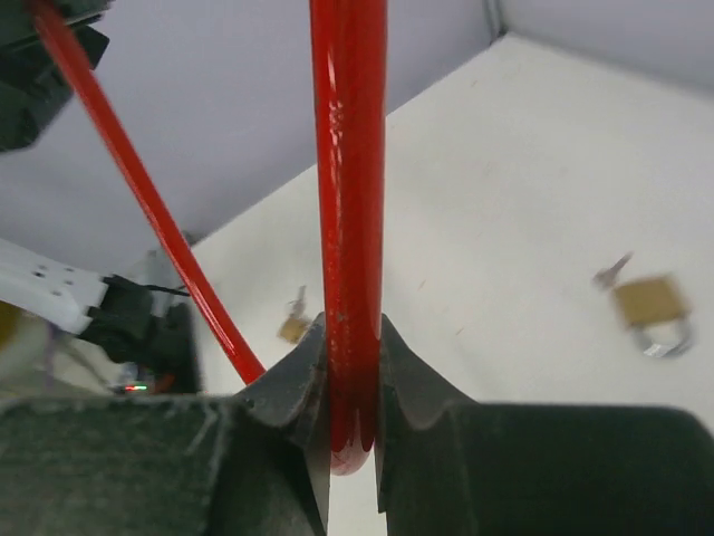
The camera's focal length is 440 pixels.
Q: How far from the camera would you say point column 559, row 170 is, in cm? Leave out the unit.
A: 52.2
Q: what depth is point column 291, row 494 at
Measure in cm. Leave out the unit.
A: 6.0
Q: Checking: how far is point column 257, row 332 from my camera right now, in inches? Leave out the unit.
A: 22.5
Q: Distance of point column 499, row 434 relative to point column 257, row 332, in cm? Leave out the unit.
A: 56.3
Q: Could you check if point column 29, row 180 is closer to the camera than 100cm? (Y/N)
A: Y
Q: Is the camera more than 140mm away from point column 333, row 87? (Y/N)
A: N
